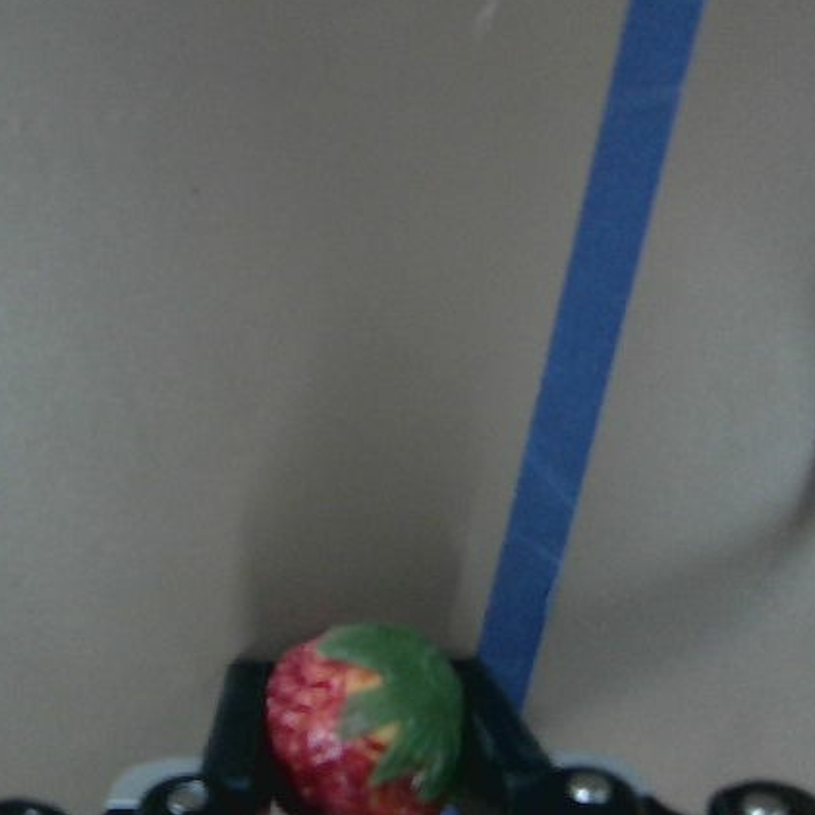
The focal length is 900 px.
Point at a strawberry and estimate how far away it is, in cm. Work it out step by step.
Pixel: (365, 700)
Opposite edges: (269, 738), (460, 738)
Span in pixels = 460 − 269 = 191 px
Real span ≈ 2.8 cm
Depth = focal length × real span ÷ span in pixels = 900 × 2.8 ÷ 191 = 13.2 cm
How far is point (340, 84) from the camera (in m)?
0.12
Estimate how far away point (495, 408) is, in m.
0.14
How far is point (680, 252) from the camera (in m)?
0.13
